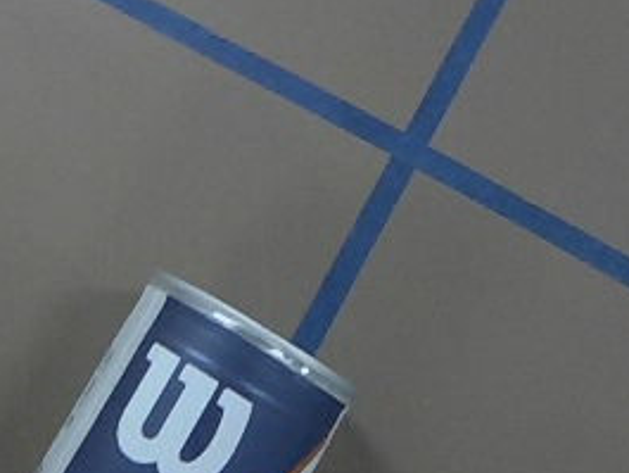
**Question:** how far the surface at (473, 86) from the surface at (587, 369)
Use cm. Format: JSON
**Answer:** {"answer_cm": 10.3}

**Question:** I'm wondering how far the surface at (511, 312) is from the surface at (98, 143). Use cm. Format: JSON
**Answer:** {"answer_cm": 15.2}

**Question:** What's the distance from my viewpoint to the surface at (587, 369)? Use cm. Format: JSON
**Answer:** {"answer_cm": 38.3}

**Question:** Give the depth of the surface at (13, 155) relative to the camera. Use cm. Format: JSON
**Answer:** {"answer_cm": 37.5}

